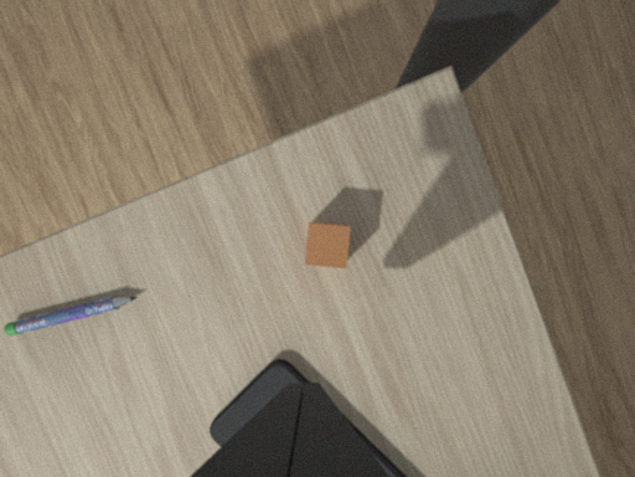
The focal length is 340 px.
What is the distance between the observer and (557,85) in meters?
1.011

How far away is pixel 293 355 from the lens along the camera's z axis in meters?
0.215

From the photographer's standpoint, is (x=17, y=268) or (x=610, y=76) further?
(x=610, y=76)

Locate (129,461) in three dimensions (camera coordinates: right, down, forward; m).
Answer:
(-0.125, 0.148, 0.226)

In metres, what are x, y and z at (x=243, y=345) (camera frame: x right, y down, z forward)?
(-0.047, 0.068, 0.216)

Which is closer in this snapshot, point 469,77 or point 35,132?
point 469,77

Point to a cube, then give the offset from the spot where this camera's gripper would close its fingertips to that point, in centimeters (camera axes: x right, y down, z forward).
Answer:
(328, 245), offset (1.2, -6.6, 2.7)

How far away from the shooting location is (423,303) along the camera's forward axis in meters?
0.209

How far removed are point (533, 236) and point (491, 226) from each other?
3.324 ft

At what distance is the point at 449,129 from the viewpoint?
0.200 metres

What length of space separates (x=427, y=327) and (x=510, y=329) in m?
0.050

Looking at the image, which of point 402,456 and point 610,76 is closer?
point 402,456

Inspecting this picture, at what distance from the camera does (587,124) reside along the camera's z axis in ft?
3.329

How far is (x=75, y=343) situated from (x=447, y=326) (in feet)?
0.782

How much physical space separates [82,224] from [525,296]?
0.278 metres

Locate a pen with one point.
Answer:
[66, 314]

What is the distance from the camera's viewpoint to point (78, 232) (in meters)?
0.216

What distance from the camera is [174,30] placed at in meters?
1.056

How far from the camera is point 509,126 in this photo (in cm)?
102.6
